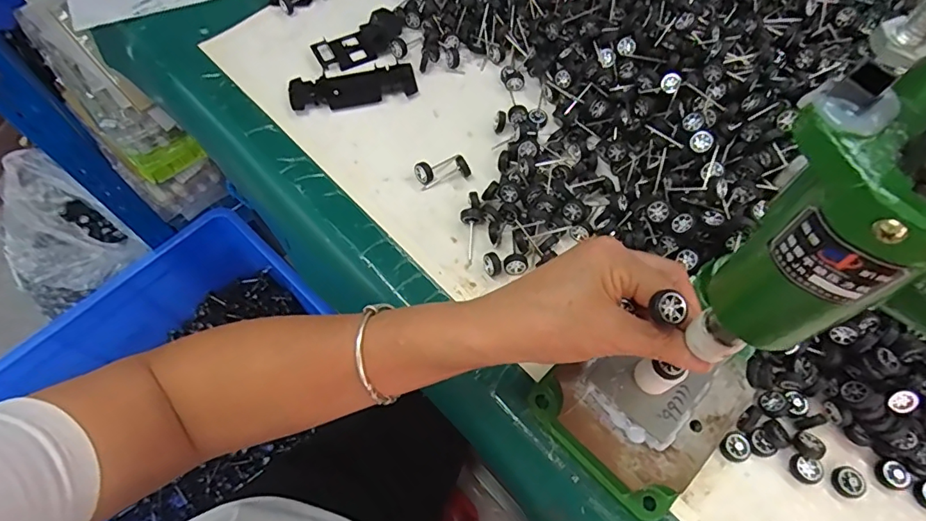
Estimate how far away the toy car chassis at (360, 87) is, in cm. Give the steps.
Endpoints: (289, 99), (416, 81)
Physical size ~ 13.1 cm
Size in the image = sqrt((416 - 289)**2 + (99 - 81)**2) = 128 px
Focal length ~ 510 px
Depth = focal length * physical size / size in the image = 510 * 13.1 / 128 = 52.2 cm
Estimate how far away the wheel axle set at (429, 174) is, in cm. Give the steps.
Endpoints: (415, 176), (468, 164)
Physical size ~ 5.0 cm
Size in the image = sqrt((468 - 415)**2 + (176 - 164)**2) = 54 px
Depth = focal length * physical size / size in the image = 510 * 5.0 / 54 = 47.2 cm
